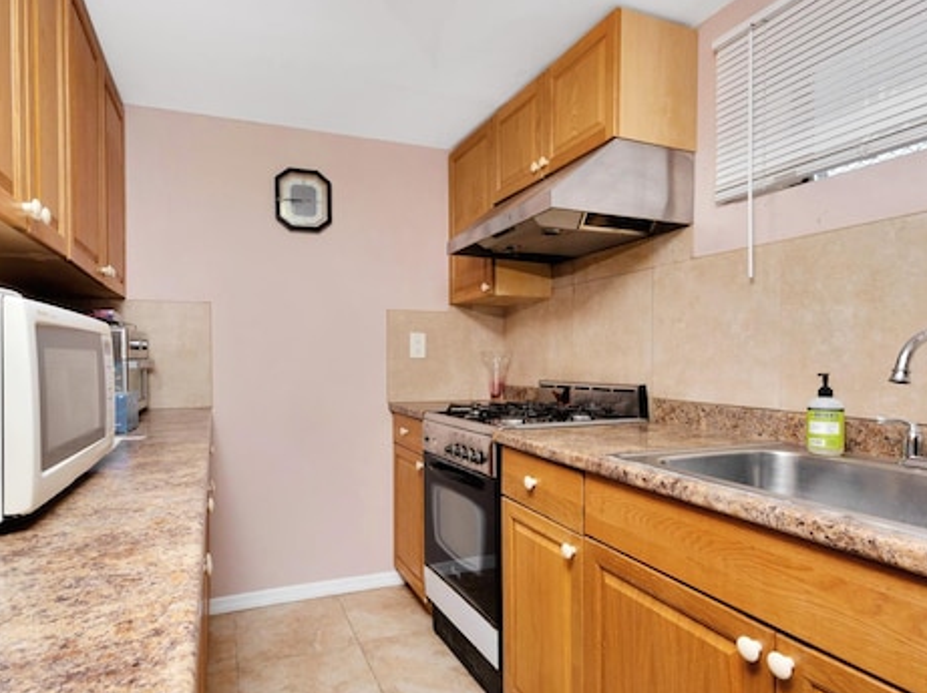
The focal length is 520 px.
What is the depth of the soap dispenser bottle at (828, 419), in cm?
121.4
